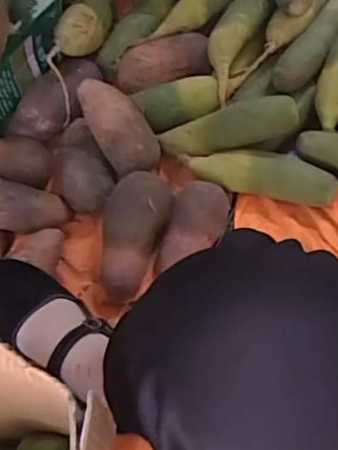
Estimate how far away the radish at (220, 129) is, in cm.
74.1
